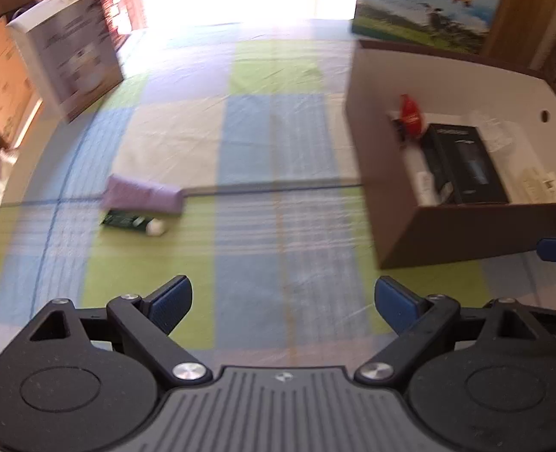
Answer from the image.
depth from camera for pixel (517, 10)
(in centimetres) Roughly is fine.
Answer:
Estimated at 53 centimetres.
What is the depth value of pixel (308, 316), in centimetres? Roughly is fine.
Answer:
29 centimetres.
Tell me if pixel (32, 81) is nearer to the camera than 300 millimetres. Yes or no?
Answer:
no
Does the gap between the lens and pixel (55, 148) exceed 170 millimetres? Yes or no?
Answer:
yes
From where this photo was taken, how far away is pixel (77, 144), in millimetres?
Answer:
The camera is 402 millimetres from pixel (77, 144).
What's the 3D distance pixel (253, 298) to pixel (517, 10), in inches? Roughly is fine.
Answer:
Straight line: 38 inches.
